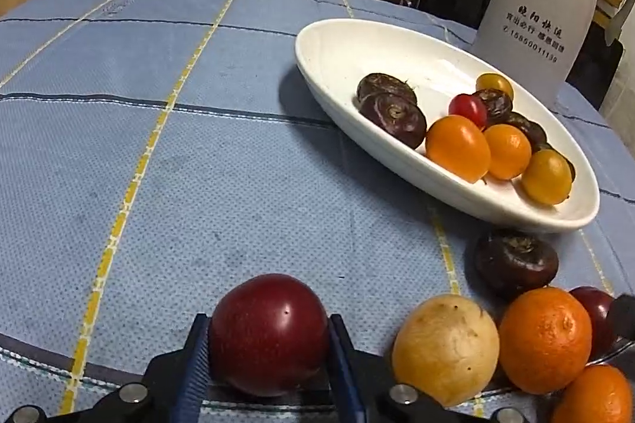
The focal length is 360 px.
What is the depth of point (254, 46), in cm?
29.1
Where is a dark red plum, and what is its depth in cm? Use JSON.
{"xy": [269, 342], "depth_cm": 9.8}
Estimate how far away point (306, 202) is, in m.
0.177
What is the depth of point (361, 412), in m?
0.074
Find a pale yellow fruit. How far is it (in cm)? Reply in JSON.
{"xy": [446, 350], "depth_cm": 10.5}
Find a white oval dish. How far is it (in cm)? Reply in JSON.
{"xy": [391, 43], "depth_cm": 29.6}
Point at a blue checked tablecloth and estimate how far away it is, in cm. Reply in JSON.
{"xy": [35, 202], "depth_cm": 15.4}
